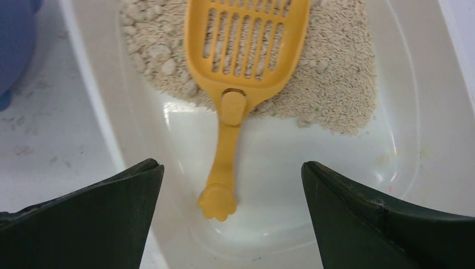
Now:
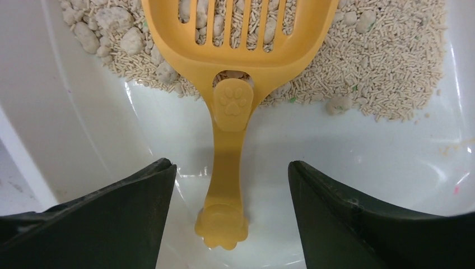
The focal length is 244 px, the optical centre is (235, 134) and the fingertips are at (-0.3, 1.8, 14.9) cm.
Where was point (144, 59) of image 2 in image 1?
[175, 79]
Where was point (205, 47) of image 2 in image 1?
[218, 74]
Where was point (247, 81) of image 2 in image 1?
[243, 96]
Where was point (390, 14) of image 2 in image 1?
[337, 63]
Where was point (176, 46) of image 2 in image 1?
[199, 70]
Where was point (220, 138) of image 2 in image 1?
[223, 131]
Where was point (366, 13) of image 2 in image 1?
[322, 61]
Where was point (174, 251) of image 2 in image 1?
[180, 216]
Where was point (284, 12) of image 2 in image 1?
[270, 57]
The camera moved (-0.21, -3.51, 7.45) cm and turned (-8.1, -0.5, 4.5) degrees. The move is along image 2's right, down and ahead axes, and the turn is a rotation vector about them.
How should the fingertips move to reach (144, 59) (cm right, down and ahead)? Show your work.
In image 1: (175, 79)
Lens distortion: small
Corrected for the turn = (175, 79) rotated by (8.1, 0.5, -4.5) degrees = (169, 47)
Shift in x = 169 - 144 = 25 px
Pixels from centre = 169 - 235 = -66 px
Depth = (focal length × move right - pixels from centre × move ahead) / shift = (244 × (-0.21) - (-66) × 7.45) / 25 = (-51.24 - (-491.7)) / 25 = 440.46 / 25 = 17.6 cm
Right of the camera = (x - centre x) × depth / focal length = (144 - 235) × 17.6 / 244 = -6.6 cm
Down from the camera = (y - centre y) × depth / focal length = (59 - 134) × 17.6 / 244 = -5.4 cm
From the fingertips = (right, down, depth) - fingertips = (-6.6, -5.4, 17.6) - (-0.3, 1.8, 14.9) = (-6.3, -7.2, 2.7) cm
Would the fingertips close on that exact spot? no
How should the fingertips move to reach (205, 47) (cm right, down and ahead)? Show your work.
In image 1: (218, 74)
Lens distortion: small, but there's too little parallax to triangulate reliably
Depth by eye ≈ 15.4 cm
Right of the camera = (x - centre x) × depth / focal length = (205 - 235) × 15.4 / 244 = -1.9 cm
Down from the camera = (y - centre y) × depth / focal length = (47 - 134) × 15.4 / 244 = -5.5 cm
From the fingertips = (right, down, depth) - fingertips = (-1.9, -5.5, 15.4) - (-0.3, 1.8, 14.9) = (-1.6, -7.3, 0.5) cm
Would the fingertips close on that exact spot? no
